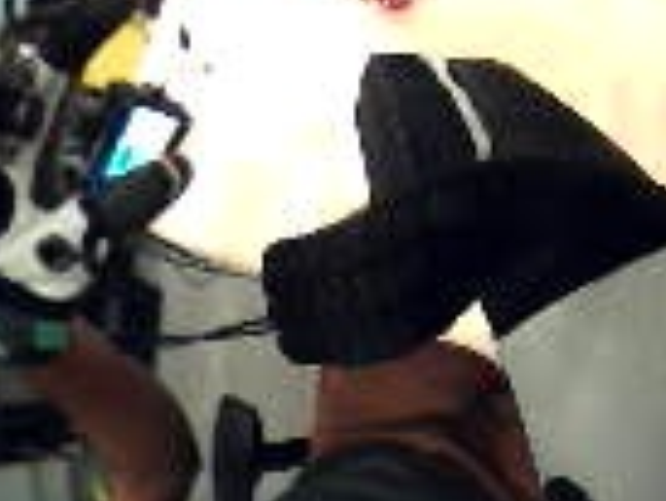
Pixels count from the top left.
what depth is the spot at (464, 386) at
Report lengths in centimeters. 42.9
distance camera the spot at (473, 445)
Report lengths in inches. 14.3
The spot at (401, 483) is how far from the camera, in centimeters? 32.1
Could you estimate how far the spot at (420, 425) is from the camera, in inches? 15.7
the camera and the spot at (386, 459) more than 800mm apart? No.
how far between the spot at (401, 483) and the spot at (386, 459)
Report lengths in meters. 0.037
